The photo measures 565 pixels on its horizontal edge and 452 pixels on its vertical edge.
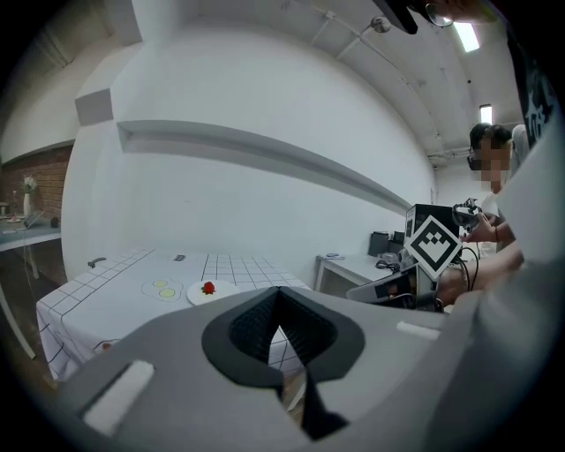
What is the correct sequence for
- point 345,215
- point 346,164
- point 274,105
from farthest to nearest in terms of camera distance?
point 345,215
point 346,164
point 274,105

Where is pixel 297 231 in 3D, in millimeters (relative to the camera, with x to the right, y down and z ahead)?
(113, 57, 991)

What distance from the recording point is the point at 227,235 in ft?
2.661

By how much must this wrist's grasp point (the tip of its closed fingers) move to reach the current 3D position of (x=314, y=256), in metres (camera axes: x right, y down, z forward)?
(0.262, 0.214, 0.954)

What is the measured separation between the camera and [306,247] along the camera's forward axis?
1.030 metres

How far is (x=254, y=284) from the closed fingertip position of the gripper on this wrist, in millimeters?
394

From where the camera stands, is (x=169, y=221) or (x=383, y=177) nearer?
(x=169, y=221)

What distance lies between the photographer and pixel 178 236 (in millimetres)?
697

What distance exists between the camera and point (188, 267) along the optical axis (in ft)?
1.549

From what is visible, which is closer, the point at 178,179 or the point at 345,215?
the point at 178,179

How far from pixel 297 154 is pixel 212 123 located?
59.3 centimetres

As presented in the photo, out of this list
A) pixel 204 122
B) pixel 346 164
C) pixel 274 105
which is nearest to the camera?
pixel 204 122

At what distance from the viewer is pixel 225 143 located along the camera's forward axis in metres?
0.765

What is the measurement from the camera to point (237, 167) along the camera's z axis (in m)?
0.809

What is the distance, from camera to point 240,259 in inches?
28.06

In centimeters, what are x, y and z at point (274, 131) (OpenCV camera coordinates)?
(-4.8, -57.7, 72.7)

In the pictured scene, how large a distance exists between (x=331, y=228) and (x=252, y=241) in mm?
678

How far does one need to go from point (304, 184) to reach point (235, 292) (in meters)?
0.870

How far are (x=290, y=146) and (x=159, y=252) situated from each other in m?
0.989

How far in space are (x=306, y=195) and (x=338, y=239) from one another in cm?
50.6

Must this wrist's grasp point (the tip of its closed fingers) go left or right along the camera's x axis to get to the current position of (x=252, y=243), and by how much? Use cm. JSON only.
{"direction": "left", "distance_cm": 20.2}

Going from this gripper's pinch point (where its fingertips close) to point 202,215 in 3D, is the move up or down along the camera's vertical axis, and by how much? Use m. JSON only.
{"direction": "up", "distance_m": 0.104}

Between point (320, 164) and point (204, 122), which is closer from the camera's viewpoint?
point (204, 122)

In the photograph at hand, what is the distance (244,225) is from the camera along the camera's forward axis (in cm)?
85.0

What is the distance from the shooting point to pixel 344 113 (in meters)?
0.944

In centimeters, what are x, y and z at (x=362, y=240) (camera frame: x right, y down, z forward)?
(85.5, 17.5, 128.6)

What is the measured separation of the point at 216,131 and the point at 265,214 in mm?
613
